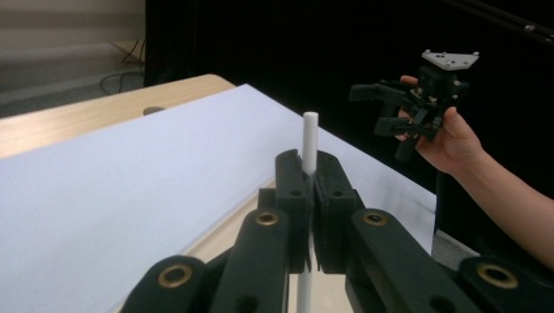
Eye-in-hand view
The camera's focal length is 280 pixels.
Q: what is distance of the stick @ x=310, y=140 to the camera
A: approximately 9.6 cm
Q: The spot at pixel x=120, y=58 — depth?
A: approximately 199.5 cm
Q: Could you estimate how far the spot at pixel x=116, y=269 is from the camera?
A: approximately 27.2 cm
